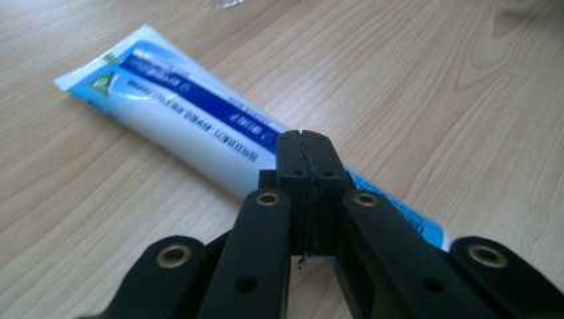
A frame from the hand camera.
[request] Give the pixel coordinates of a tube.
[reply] column 193, row 116
